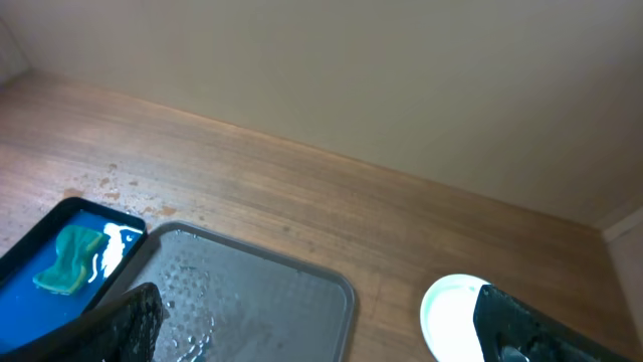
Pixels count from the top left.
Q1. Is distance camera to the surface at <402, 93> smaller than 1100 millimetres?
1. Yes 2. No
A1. 1

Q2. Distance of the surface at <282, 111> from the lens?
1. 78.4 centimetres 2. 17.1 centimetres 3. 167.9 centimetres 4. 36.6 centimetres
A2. 1

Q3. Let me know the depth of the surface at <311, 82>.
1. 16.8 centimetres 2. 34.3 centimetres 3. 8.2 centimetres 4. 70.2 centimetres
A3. 4

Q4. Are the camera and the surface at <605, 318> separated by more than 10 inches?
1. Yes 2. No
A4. 1

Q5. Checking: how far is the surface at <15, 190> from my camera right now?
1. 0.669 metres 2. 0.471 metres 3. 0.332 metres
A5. 1

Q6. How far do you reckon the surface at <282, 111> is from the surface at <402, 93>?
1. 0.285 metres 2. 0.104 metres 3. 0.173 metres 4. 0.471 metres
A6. 1

